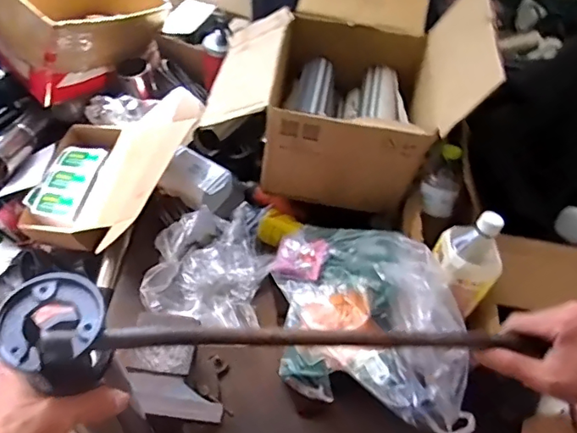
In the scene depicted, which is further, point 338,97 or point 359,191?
point 338,97

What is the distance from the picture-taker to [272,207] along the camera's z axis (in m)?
0.982

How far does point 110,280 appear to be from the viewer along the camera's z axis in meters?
0.961

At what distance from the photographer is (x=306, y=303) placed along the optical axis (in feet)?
2.817

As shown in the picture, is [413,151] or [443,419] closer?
[443,419]

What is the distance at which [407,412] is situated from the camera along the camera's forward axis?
73.5cm

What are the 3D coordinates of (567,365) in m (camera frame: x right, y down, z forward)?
(0.246, 0.133, 0.470)

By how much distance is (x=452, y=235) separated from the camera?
0.791 metres

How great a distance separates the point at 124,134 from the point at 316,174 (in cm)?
42.2

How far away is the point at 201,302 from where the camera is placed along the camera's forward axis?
86.8 centimetres

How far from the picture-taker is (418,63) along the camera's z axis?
1018mm

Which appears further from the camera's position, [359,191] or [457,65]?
[359,191]

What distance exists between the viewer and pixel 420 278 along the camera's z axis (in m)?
0.761

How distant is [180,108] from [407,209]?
18.78 inches

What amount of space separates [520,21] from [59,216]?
1.288 m

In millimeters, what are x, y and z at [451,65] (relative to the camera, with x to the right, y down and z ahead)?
(262, -242, 876)

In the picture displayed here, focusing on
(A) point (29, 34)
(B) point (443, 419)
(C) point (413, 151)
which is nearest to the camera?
(B) point (443, 419)

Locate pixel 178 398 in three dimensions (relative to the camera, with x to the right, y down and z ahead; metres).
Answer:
(-0.134, 0.221, 0.613)

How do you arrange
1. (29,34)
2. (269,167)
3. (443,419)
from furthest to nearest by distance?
(29,34), (269,167), (443,419)

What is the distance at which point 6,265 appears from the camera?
1.034 m

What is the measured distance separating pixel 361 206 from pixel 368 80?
0.271 metres

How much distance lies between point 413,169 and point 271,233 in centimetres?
26.7

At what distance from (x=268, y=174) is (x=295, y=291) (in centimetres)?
21.9
